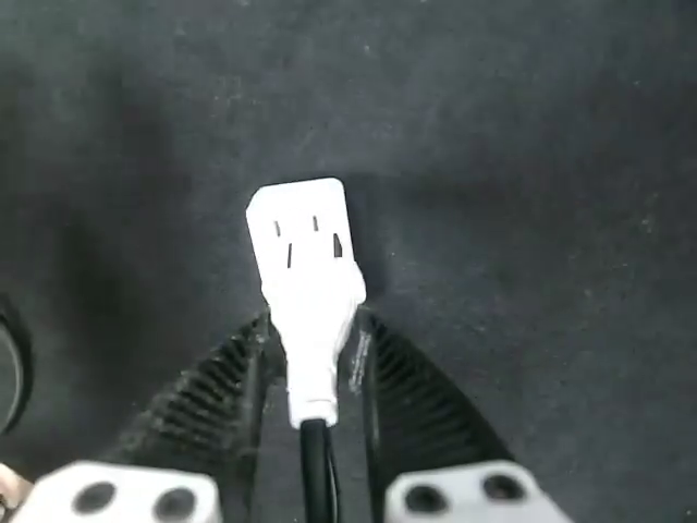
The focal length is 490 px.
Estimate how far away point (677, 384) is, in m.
0.194
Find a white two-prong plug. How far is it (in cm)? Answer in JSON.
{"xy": [313, 286], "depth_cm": 13.0}
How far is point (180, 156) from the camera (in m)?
0.164
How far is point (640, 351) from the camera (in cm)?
18.8
